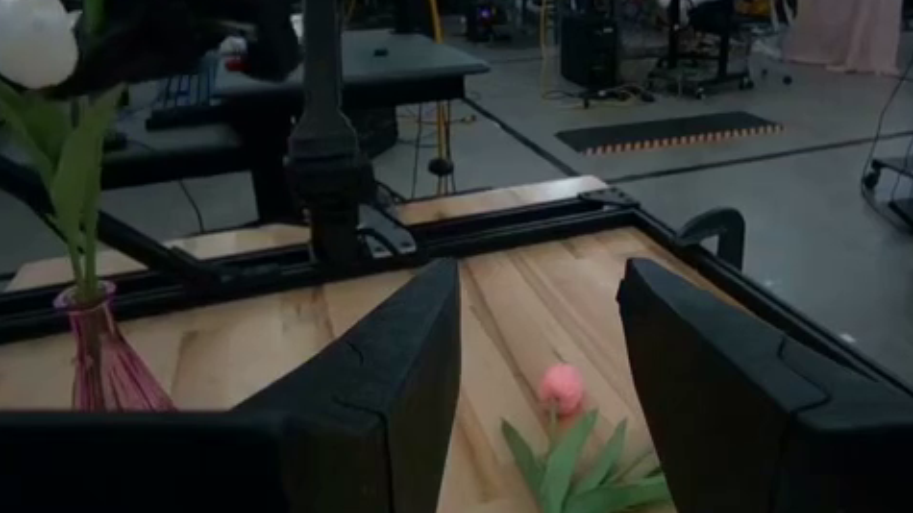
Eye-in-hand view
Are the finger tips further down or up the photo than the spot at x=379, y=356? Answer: The finger tips are further up in the photo.
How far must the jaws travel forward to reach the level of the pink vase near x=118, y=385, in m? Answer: Approx. 0.229 m.
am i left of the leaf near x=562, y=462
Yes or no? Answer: Yes
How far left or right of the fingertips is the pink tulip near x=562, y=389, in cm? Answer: It's 4.6 cm to the right.
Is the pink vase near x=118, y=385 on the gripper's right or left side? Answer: The answer is left.
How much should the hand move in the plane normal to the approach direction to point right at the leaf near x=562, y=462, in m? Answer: The in-plane displacement from the gripper axis to the leaf near x=562, y=462 amounts to 0.039 m to the right and 0.272 m down.
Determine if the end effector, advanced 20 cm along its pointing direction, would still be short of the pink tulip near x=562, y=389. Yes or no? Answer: Yes
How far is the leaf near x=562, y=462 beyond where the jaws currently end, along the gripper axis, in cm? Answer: Approx. 23.0 cm.
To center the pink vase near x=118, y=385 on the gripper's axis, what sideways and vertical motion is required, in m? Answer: You'd move 0.249 m to the left and 0.209 m down.
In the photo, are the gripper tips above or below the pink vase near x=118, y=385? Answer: The gripper tips appear above the pink vase near x=118, y=385 in the photo.
